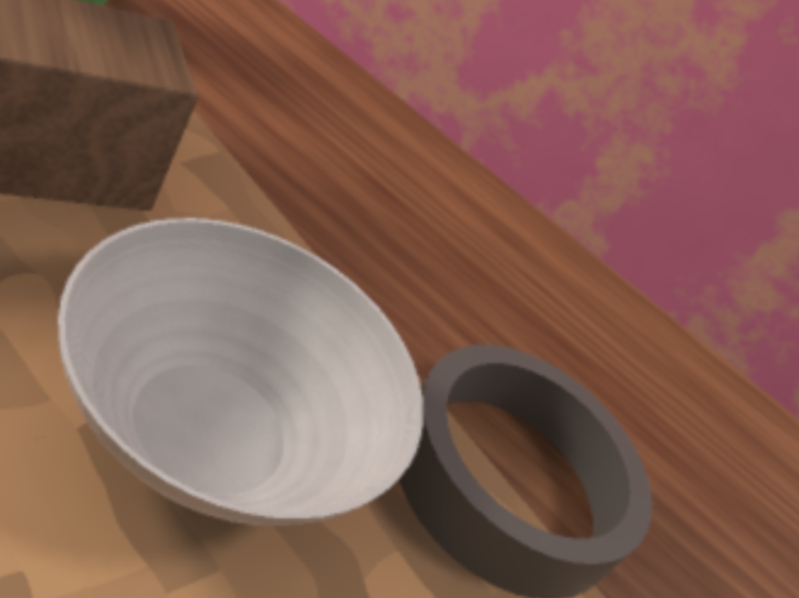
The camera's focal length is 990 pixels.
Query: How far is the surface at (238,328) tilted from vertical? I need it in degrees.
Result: 46
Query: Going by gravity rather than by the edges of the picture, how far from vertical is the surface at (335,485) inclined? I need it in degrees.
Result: 41
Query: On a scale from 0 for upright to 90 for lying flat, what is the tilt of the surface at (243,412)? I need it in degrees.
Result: 90
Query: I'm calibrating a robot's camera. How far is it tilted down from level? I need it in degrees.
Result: 36
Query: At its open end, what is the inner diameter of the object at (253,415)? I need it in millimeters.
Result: 113
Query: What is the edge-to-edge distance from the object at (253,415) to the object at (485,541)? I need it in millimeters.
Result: 17
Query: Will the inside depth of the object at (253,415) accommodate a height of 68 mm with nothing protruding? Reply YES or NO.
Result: NO.
